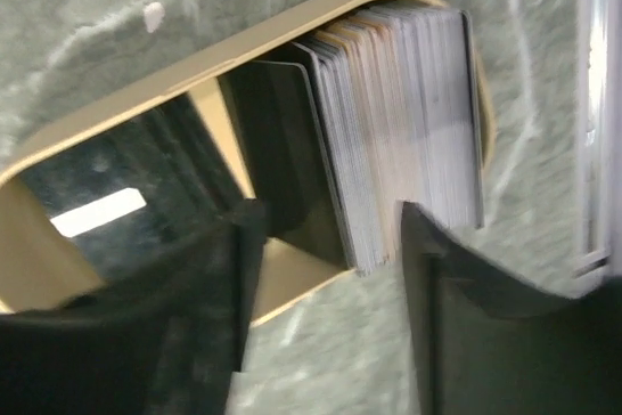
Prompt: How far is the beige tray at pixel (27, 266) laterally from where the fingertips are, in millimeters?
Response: 111 mm left

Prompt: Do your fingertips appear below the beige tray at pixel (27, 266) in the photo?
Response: no

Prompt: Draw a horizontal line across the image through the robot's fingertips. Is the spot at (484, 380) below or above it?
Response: below

